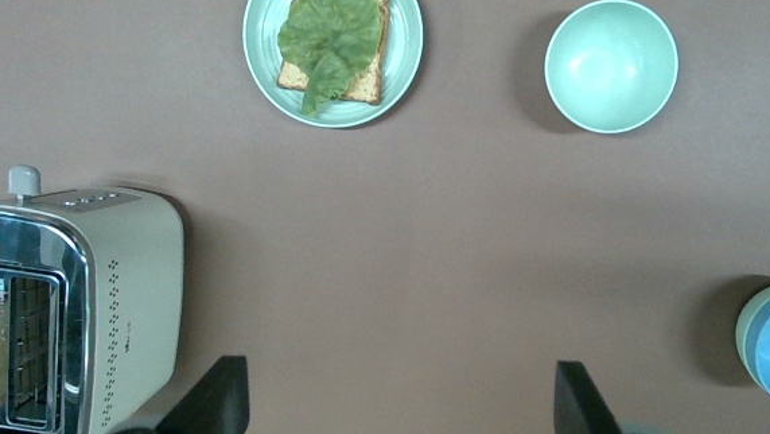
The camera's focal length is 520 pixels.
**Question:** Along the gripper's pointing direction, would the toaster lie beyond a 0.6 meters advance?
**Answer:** no

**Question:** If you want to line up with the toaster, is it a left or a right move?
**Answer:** Compared with the jaws, the toaster is off to the left.

